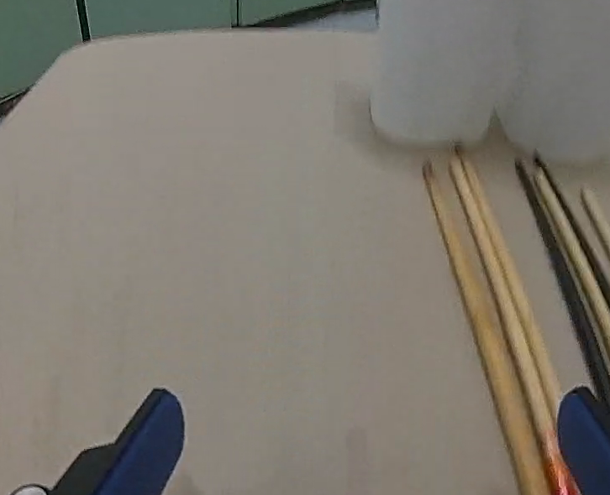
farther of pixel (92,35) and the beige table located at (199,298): Pixel (92,35).
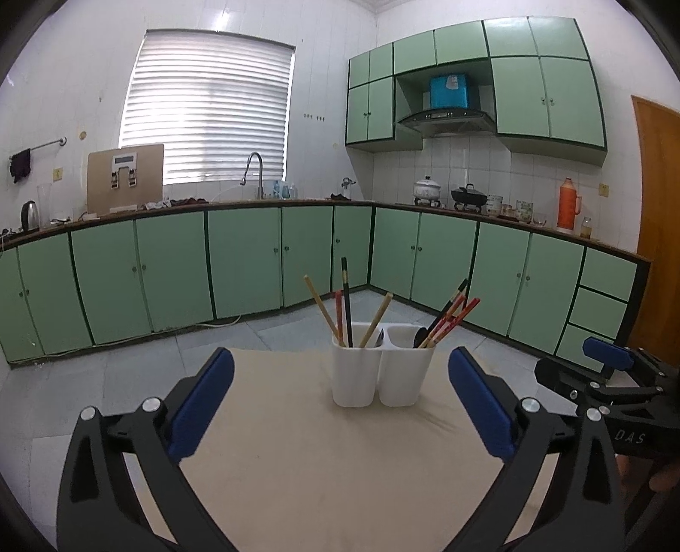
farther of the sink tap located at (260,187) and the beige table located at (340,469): The sink tap.
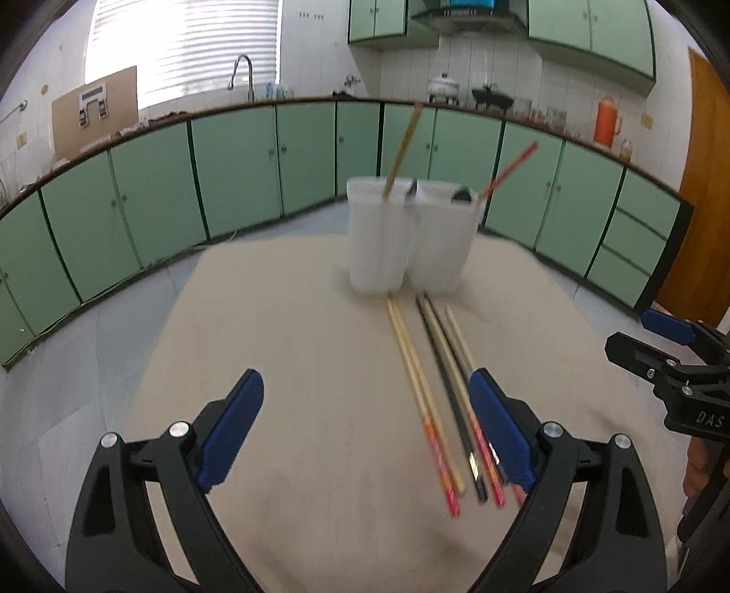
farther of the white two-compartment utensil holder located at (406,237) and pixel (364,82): Pixel (364,82).
